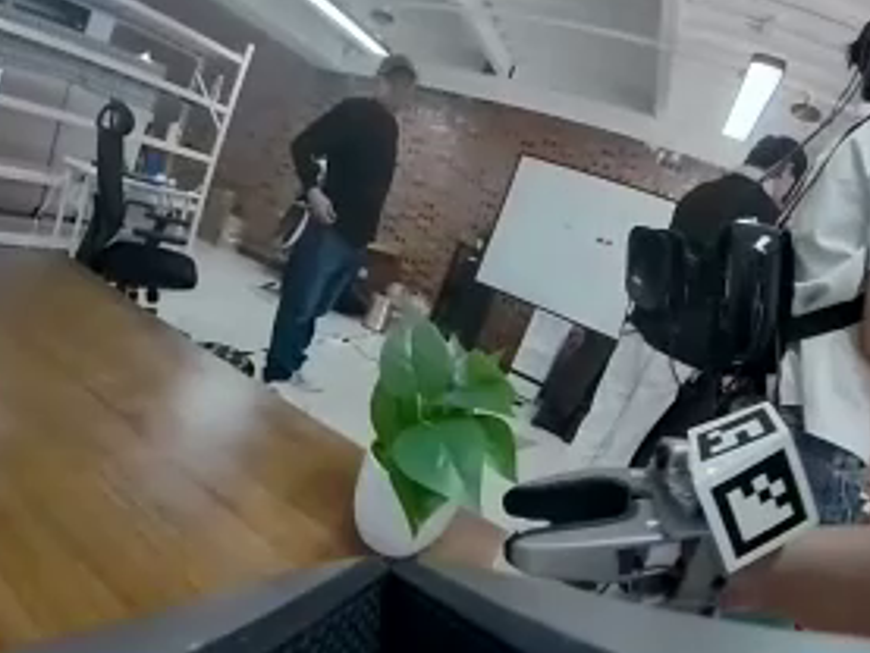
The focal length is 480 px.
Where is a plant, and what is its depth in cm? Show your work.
Pixel: (441, 406)
Endpoints: (372, 422), (510, 422)
Span in the image = 510 - 372 = 138 px
Actual span ≈ 10.9 cm
Depth = focal length × actual span / span in the image = 480 × 10.9 / 138 = 37.9 cm
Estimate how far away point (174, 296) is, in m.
3.230
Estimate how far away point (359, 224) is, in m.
2.162
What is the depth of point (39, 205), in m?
3.832
